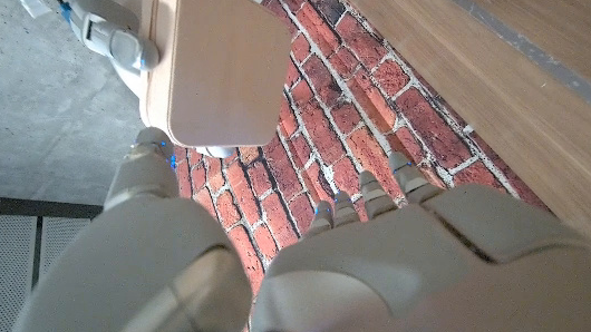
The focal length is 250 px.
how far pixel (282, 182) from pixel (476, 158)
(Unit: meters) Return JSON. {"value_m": 0.428}
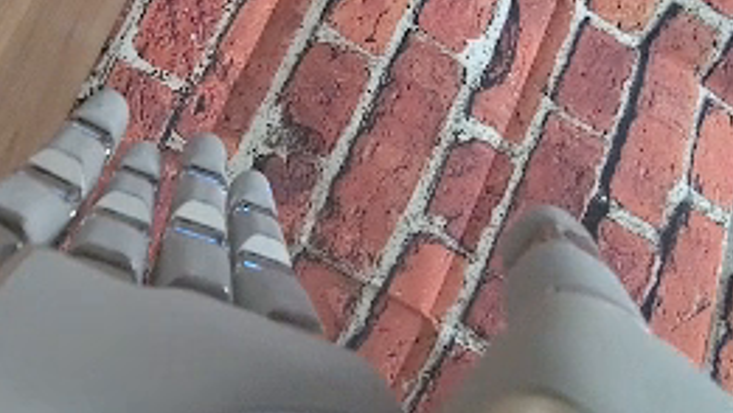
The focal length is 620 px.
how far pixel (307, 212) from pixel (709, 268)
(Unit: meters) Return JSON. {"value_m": 0.344}
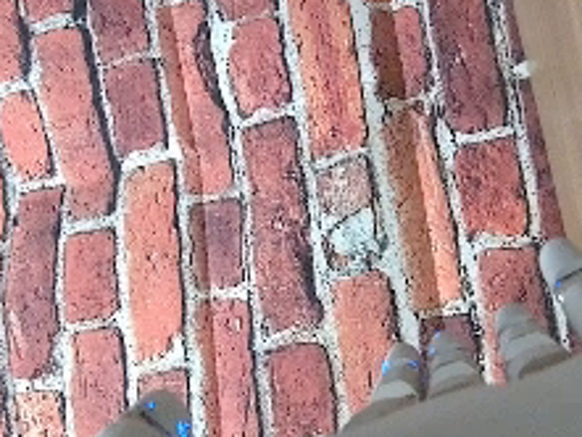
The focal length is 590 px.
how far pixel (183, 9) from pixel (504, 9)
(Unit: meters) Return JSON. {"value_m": 0.320}
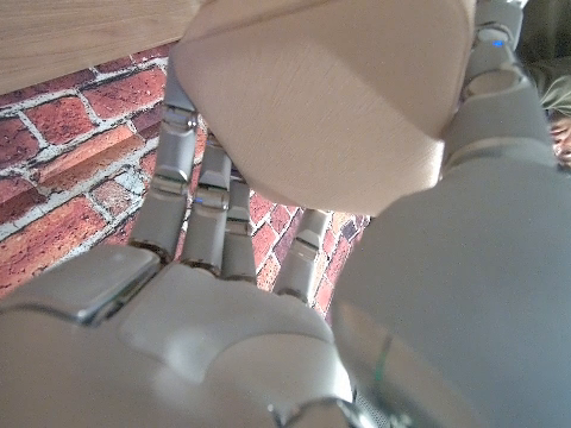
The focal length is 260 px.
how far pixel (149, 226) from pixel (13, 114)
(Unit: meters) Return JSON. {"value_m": 0.465}
